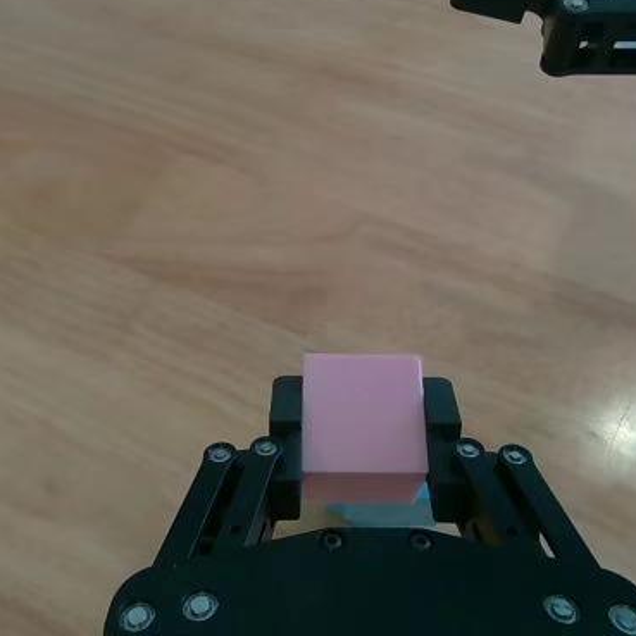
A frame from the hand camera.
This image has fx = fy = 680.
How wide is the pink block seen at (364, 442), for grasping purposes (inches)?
Approx. 1.1 inches.
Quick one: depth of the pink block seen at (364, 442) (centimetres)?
Approx. 15.5 centimetres.
